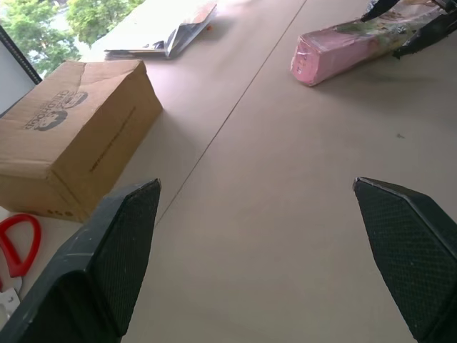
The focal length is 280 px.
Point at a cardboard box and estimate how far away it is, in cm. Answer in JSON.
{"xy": [70, 136], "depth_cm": 29.0}
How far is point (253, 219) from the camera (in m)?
0.274
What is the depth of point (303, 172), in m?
0.299
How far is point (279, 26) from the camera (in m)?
0.517
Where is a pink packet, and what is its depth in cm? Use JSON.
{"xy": [329, 51], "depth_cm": 35.2}
